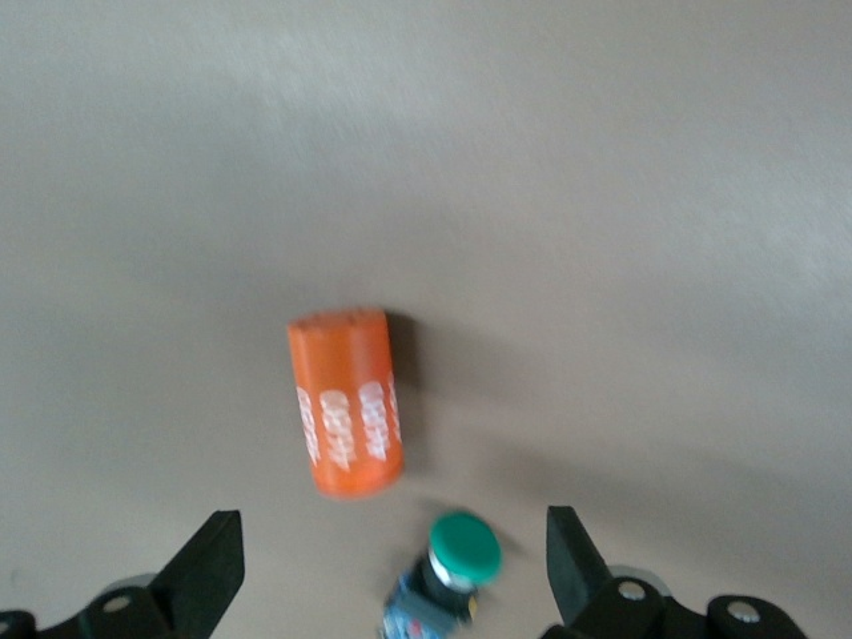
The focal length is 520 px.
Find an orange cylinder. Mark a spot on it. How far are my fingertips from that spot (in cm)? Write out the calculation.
Where the fingertips would meet: pixel (397, 520), depth: about 16.4 cm
Orange cylinder: pixel (338, 346), depth: about 22.0 cm
Forward = object depth - fingertip depth = 22.0 - 16.4 = 5.6 cm
Right of the fingertips: about -2.9 cm
Down from the fingertips: about -5.3 cm
Straight-line distance = sqrt(forward^2 + right^2 + down^2) = sqrt(5.6^2 + (-2.9)^2 + (-5.3)^2) = 8.2 cm
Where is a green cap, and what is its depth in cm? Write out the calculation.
Pixel: (466, 546)
Opposite edges: (431, 528), (501, 563)
Size in the image = sqrt((501 - 431)^2 + (563 - 528)^2) = 78 px
True size: about 3.9 cm
Distance from the camera = focal length * true size / size in the image = 520 * 3.9 / 78 = 26.0 cm
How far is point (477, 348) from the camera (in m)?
0.247
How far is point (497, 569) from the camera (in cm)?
25.2
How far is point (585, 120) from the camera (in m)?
0.209
